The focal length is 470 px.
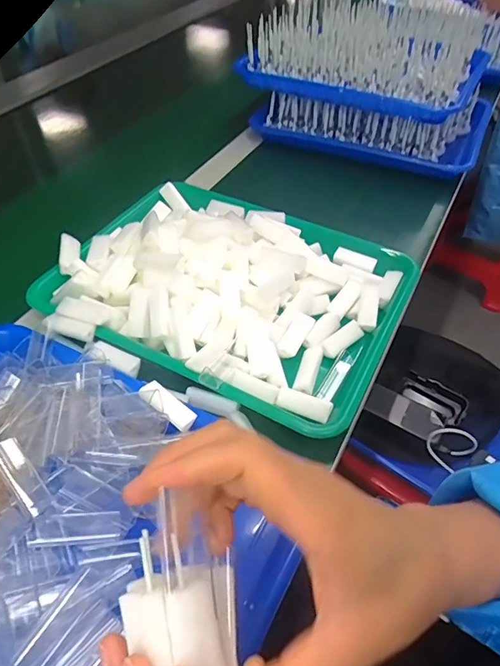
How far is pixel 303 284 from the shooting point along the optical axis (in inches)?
18.63

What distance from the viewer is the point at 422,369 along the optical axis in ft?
2.350

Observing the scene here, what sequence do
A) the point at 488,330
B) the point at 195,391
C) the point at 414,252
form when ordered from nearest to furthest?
the point at 195,391
the point at 414,252
the point at 488,330

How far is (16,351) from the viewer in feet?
1.356

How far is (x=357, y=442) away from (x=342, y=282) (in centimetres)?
27.7

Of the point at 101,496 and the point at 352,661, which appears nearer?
the point at 352,661

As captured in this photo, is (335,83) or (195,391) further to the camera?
(335,83)

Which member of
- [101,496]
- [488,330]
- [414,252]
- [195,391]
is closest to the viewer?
[101,496]

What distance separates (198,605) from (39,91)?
4.727 ft

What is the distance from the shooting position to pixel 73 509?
31.6 cm

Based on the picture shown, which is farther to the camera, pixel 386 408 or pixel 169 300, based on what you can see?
pixel 386 408

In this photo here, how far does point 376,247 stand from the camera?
0.510 m

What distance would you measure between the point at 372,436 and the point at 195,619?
52.6 centimetres

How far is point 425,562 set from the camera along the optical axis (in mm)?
194

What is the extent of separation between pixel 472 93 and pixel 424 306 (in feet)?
3.056

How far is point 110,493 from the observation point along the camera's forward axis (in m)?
0.326

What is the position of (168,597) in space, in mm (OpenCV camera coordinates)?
(-31, 99, 175)

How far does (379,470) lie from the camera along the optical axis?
0.657 m

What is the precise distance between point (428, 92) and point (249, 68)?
0.262 m

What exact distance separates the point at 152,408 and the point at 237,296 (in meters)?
0.138

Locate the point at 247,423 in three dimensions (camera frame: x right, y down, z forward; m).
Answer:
(-0.002, 0.075, 0.385)

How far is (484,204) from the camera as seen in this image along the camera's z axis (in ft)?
4.354

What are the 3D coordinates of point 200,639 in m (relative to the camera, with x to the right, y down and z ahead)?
(-0.019, 0.116, 0.176)
